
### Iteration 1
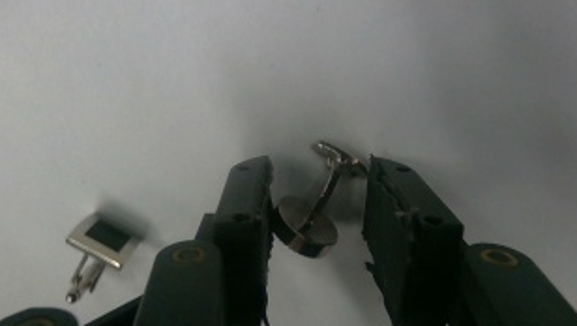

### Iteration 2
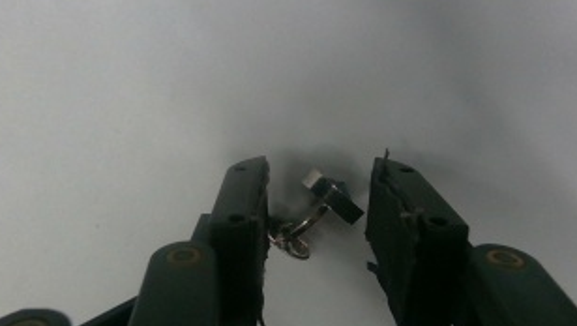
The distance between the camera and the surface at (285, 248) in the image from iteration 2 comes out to 4.6 in.

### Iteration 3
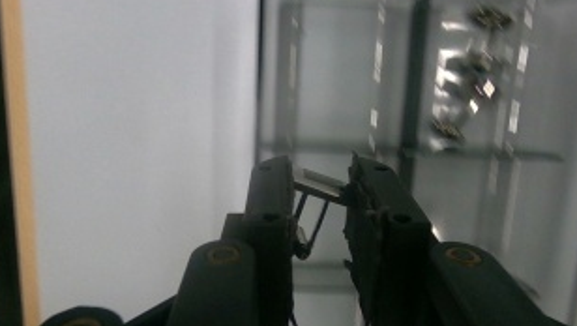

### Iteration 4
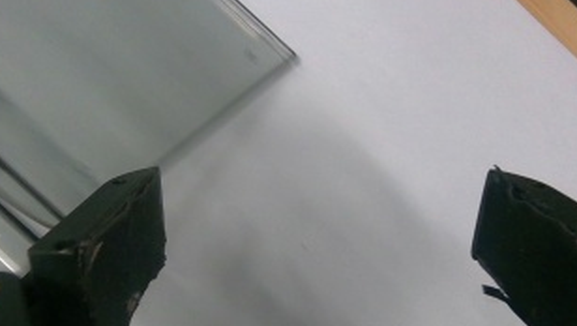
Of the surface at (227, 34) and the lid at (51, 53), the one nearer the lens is the lid at (51, 53).
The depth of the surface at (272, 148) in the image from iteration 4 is 6.8 in.
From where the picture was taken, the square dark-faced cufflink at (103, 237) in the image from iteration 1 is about 4.4 in away.
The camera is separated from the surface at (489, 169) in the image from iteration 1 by 4.4 in.
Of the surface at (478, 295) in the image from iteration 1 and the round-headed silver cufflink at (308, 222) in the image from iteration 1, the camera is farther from the round-headed silver cufflink at (308, 222) in the image from iteration 1.
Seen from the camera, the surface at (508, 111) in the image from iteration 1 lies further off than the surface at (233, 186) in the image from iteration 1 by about 0.9 in.
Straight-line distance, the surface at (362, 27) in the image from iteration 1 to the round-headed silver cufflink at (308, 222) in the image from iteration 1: 1.9 in.
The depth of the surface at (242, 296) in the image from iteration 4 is 5.9 in.
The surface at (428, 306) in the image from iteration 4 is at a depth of 6.8 in.
